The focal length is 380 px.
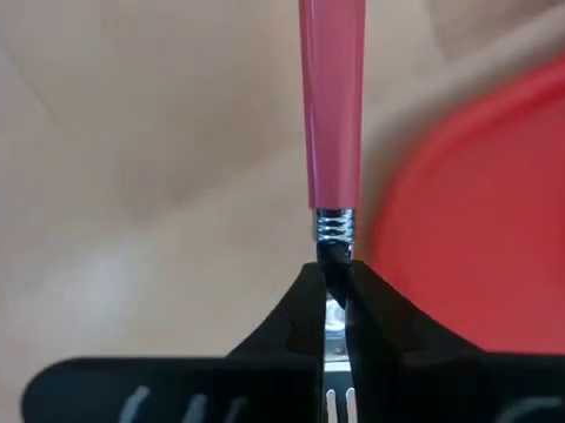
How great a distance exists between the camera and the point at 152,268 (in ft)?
0.554

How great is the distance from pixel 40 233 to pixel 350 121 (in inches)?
5.44

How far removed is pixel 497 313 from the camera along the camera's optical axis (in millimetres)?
199

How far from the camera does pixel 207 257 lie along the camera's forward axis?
17.2 cm

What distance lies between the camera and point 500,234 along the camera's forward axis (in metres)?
0.191

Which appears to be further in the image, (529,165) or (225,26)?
(529,165)

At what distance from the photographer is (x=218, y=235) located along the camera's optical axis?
0.171 metres

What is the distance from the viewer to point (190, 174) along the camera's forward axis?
0.543ft

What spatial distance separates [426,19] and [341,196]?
12.2 centimetres

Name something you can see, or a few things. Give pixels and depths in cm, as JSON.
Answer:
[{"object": "pink handle", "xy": [333, 106], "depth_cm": 9.3}]

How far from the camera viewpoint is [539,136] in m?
0.186

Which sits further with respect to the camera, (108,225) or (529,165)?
(529,165)

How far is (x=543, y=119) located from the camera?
0.184 meters

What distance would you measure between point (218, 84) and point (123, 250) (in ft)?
0.272

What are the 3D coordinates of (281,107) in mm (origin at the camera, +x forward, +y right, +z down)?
(167, 0, -46)

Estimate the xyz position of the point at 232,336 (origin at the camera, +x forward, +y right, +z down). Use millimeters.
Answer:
(180, -24, 59)

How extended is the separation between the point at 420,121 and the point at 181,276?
13.2 centimetres
